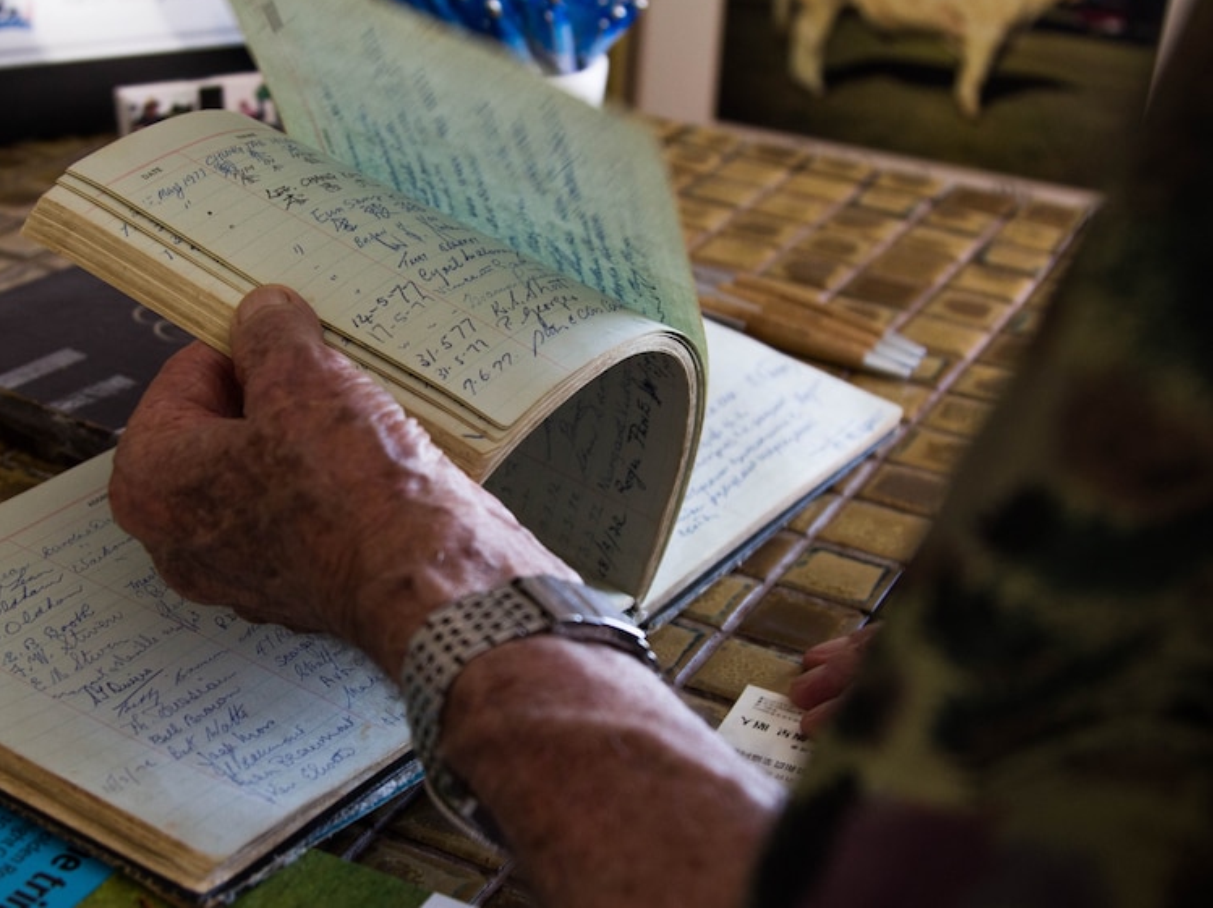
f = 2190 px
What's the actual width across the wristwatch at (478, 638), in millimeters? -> 68
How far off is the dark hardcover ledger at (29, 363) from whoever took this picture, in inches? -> 37.1
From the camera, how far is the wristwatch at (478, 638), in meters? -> 0.645
